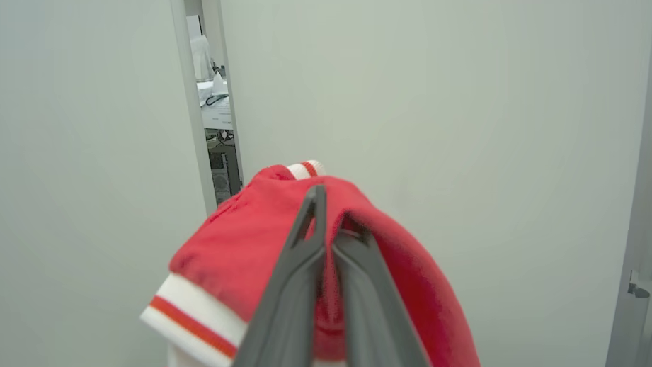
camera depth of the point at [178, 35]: 65.6 cm.
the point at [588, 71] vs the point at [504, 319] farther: The point at [504, 319].
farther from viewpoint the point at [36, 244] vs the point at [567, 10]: The point at [36, 244].
